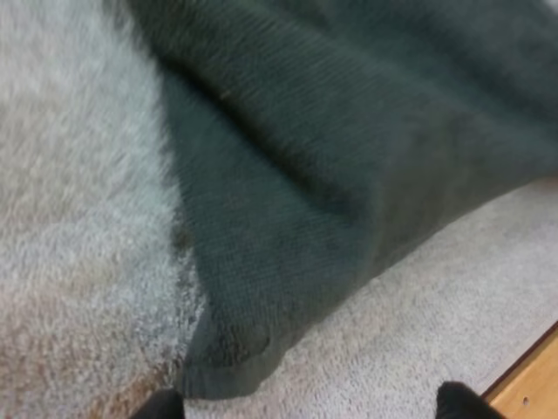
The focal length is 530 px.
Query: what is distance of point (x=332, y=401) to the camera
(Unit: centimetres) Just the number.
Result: 23.7
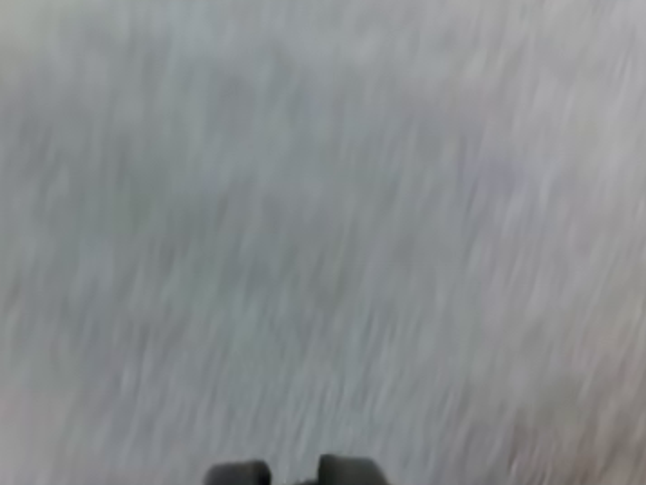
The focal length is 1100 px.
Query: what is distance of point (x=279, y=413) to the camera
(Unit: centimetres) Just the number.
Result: 28.1
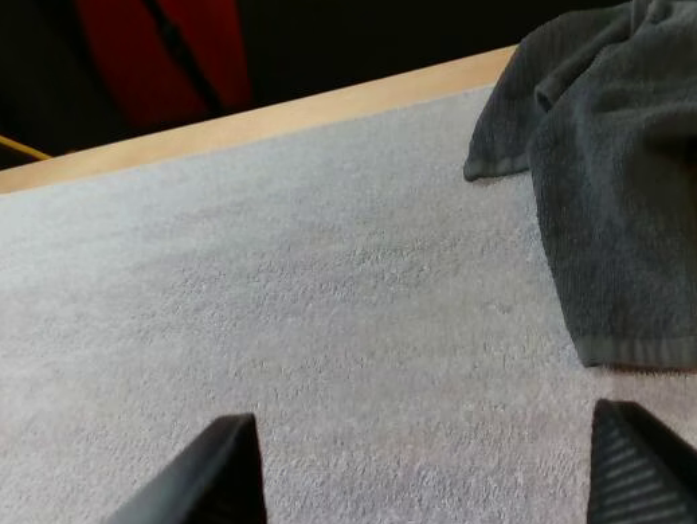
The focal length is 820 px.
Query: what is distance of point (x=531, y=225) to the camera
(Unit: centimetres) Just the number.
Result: 48.2
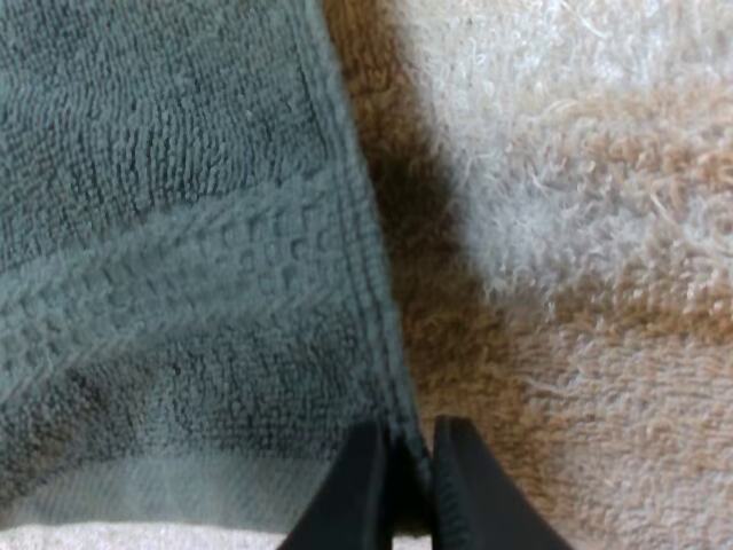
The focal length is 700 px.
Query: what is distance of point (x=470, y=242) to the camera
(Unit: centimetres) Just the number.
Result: 15.2
